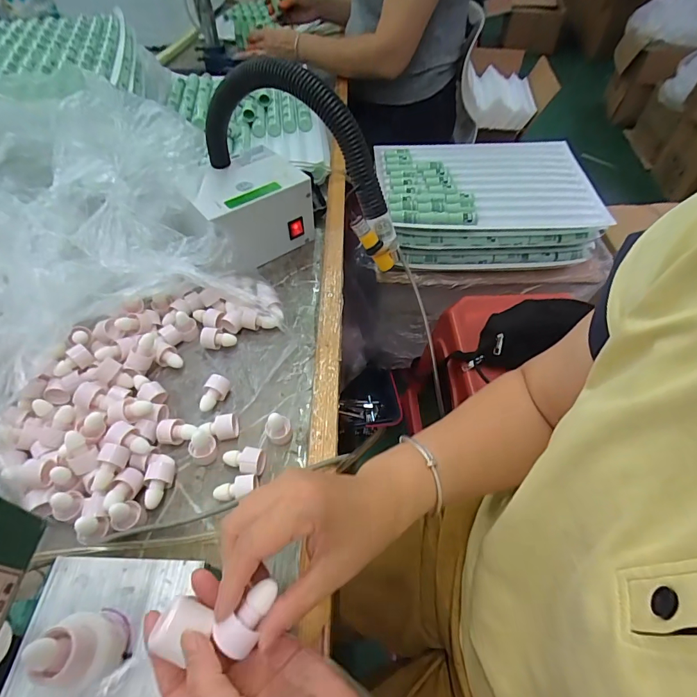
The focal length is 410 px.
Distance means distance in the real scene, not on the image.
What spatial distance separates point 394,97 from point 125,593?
114.3 centimetres

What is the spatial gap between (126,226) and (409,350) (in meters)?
0.727

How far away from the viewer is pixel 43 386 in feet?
1.480

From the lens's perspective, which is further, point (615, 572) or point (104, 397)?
point (104, 397)

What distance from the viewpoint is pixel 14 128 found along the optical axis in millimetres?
566

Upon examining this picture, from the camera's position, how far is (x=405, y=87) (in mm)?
1031

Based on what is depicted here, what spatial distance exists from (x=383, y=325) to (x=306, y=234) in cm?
42.1

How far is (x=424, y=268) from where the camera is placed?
2.934 feet

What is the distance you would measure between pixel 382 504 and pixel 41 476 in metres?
0.328

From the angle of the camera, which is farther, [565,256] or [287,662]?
[565,256]

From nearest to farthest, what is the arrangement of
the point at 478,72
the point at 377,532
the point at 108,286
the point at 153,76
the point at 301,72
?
the point at 377,532, the point at 301,72, the point at 108,286, the point at 153,76, the point at 478,72

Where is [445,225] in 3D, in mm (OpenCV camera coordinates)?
(191, -241, 809)

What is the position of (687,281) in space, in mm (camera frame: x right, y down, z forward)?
(163, -32, 199)

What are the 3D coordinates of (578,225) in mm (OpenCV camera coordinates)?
(459, -246, 828)

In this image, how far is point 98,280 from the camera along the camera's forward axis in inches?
19.34

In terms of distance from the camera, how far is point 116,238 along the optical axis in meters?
0.495

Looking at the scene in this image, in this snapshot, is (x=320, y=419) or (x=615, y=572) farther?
(x=320, y=419)

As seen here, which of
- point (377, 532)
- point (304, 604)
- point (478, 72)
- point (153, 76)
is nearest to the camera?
point (304, 604)

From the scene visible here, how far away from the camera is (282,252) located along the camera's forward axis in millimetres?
628

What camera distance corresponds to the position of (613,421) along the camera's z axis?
0.211m

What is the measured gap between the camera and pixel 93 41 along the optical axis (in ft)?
2.432

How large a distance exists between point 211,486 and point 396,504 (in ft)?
0.704

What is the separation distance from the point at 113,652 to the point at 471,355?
615 millimetres
